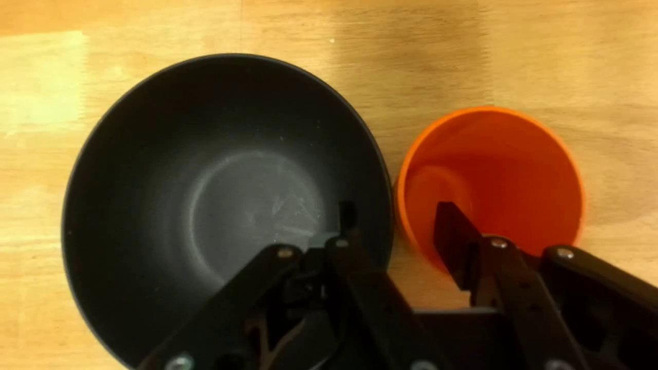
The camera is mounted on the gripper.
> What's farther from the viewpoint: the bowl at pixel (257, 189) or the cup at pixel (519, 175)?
the bowl
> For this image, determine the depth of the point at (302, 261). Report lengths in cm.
11.7 cm
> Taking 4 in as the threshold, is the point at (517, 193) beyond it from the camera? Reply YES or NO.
YES
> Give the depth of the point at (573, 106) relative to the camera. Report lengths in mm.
237 mm
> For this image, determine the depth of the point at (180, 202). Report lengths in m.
0.254 m
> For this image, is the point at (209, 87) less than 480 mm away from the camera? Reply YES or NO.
YES
